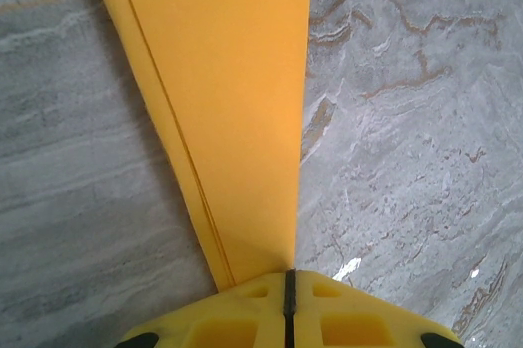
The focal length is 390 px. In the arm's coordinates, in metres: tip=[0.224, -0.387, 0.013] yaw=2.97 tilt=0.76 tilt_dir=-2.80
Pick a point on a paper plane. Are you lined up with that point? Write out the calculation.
Paper plane: pixel (228, 56)
Spot straight below the gripper: (280, 289)
Offset right in the image ≈ -0.017 m
Offset up in the image ≈ 0.054 m
Image right, in the arm's axes = (cos(yaw), sin(yaw)) = (cos(2.97), sin(2.97)) = (-0.985, 0.171)
Image up, in the arm's axes = (-sin(yaw), cos(yaw)) = (-0.171, -0.985)
Move = offset right × image right + offset up × image up = -0.017 × (-0.985, 0.171) + 0.054 × (-0.171, -0.985) = (0.008, -0.056) m
Target = tip + move = (0.224, -0.387) + (0.008, -0.056) = (0.232, -0.443) m
Length of the move = √(0.008² + (-0.056)²) = 0.057 m
Lined up (within 0.02 m)? 0.057 ≥ 0.02, so no
